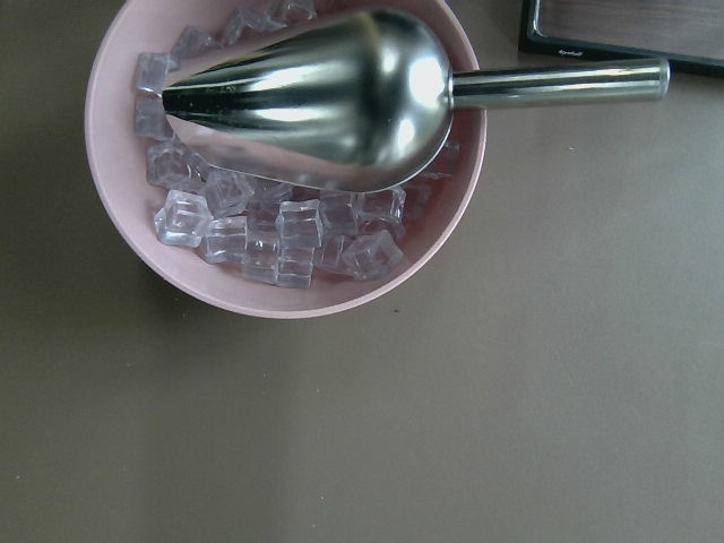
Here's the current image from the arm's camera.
> More than 190 mm between the camera and the point at column 408, row 487?
a. Yes b. No
a
> More than 790 mm between the camera and the point at column 582, row 493?
a. No b. Yes
a
> More than 100 mm between the camera and the point at column 337, row 459?
a. No b. Yes
b
> More than 900 mm between the camera and the point at column 522, row 130?
a. No b. Yes
a
> More than 800 mm between the camera and the point at column 55, row 420?
a. Yes b. No
b
